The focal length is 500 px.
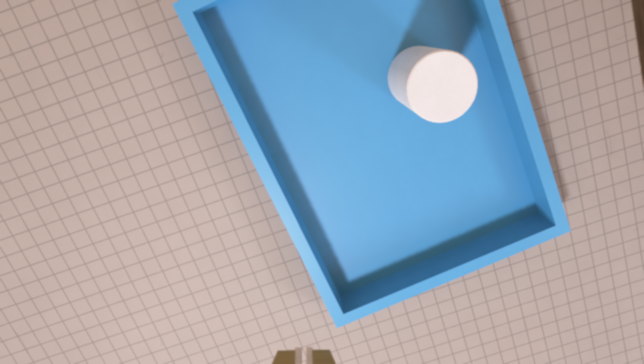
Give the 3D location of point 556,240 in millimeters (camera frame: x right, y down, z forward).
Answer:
(157, 39, 336)

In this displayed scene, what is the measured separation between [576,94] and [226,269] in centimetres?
24.6

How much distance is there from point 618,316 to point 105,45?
0.384 meters

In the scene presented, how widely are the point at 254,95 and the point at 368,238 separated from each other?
0.381 feet

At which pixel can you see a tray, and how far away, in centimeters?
[370,155], 30.9 centimeters

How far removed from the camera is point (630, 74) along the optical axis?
306 millimetres

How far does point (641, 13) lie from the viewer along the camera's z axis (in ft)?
2.682

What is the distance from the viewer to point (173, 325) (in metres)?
0.340

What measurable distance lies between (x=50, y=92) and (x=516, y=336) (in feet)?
1.130

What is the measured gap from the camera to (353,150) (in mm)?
307

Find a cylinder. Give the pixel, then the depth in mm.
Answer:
(433,83), 244 mm

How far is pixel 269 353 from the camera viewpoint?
351mm

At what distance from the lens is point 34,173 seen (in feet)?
0.998

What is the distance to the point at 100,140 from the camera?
0.986 feet

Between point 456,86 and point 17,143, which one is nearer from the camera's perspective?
point 456,86

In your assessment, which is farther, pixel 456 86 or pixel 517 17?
pixel 517 17

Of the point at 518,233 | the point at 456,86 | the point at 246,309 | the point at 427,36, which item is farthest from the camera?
the point at 246,309

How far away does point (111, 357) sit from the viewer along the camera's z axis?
345mm

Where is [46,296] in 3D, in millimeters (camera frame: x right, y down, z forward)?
(-181, 75, 329)
